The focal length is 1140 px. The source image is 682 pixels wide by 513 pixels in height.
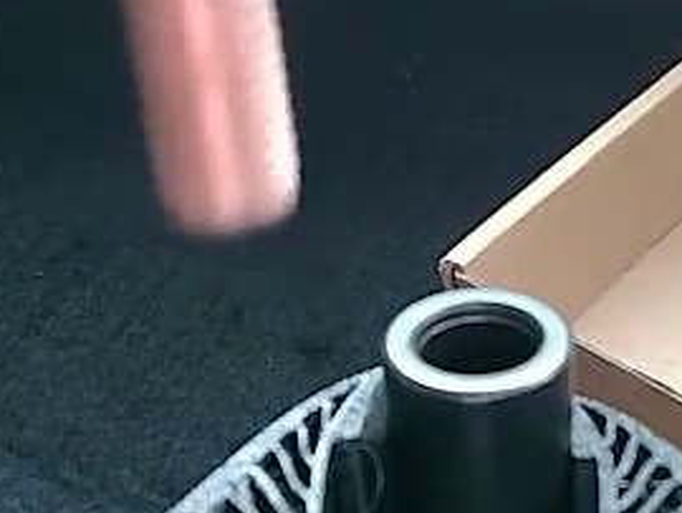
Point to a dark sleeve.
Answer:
[478,486]

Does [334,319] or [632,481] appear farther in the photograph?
[334,319]

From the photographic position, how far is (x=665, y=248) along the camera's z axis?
0.281 m

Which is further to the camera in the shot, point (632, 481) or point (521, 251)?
point (521, 251)

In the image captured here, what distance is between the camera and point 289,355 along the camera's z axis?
0.960 feet

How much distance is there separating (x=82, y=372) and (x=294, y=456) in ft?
0.649

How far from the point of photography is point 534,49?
371mm

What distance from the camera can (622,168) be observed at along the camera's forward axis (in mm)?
265

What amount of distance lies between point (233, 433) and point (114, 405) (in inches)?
1.37

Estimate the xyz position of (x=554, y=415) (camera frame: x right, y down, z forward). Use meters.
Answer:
(0.021, 0.016, 0.112)

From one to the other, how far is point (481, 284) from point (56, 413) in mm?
117

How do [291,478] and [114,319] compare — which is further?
[114,319]

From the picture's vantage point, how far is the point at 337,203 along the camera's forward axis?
1.096 ft

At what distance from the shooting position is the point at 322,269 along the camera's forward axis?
1.031ft

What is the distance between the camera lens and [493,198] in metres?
0.318

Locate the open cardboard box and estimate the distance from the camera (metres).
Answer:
(635, 155), 0.266 metres

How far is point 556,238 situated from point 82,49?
245 millimetres

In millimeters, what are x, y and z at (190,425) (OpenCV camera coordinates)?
(-35, 40, 282)

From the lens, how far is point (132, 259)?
13.28 inches
